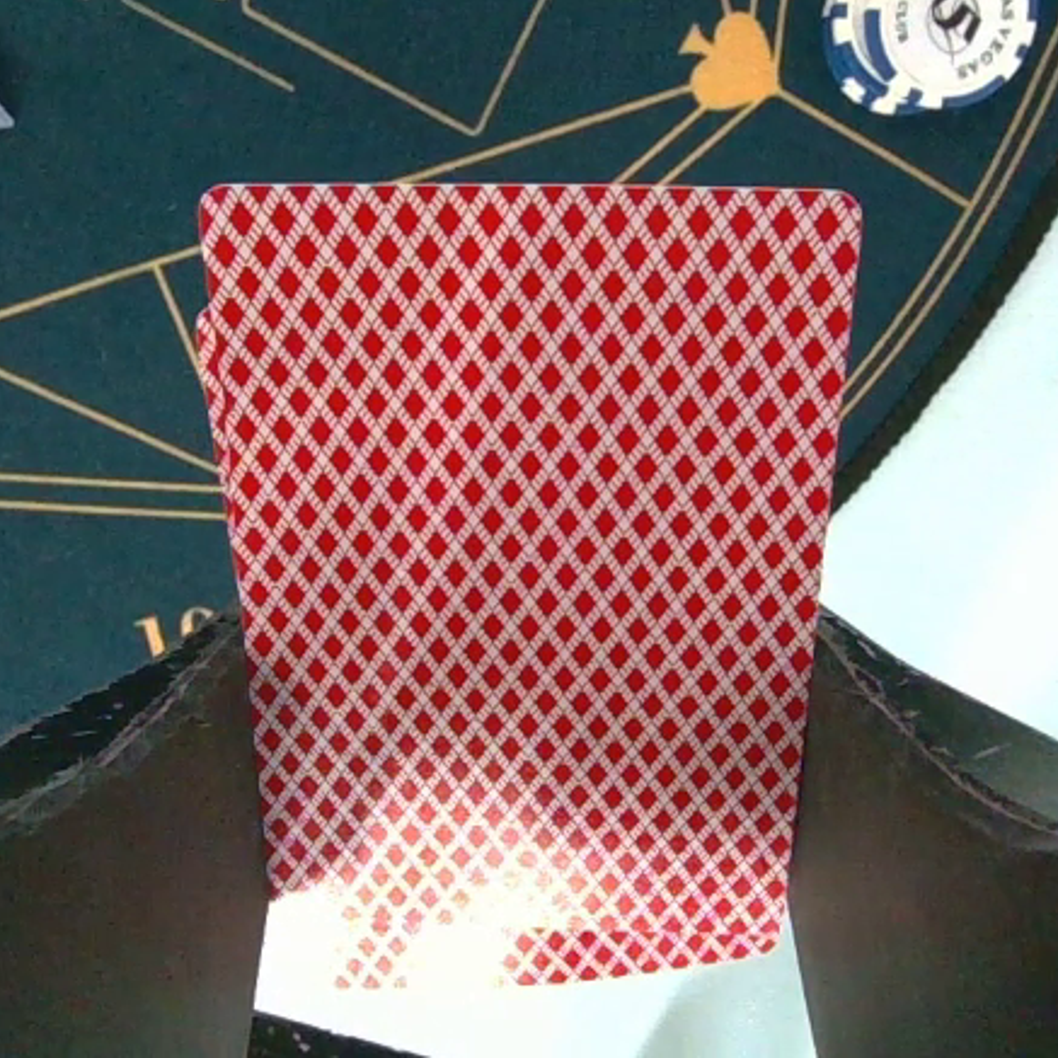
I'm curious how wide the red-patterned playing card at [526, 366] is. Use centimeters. Best guess: 6.2cm.
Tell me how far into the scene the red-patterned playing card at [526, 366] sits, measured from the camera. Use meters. Around 0.103m.
